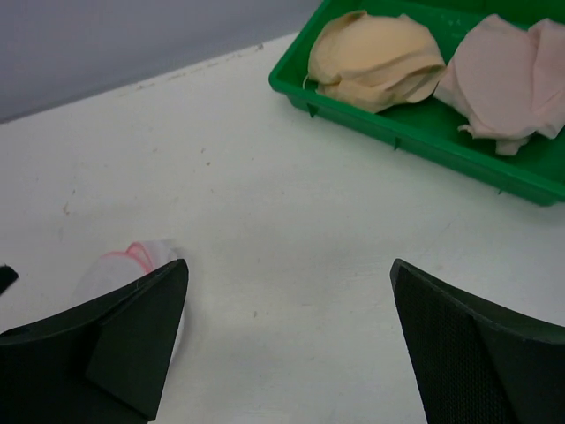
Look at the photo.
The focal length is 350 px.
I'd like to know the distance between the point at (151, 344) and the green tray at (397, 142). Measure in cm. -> ~36.8 cm
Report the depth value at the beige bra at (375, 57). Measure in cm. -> ~41.3 cm
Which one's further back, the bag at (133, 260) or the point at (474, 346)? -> The bag at (133, 260)
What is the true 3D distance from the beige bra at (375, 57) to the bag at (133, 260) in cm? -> ~41.7 cm
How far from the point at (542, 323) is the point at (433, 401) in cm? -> ~4.3 cm
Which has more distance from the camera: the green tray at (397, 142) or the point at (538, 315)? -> The green tray at (397, 142)
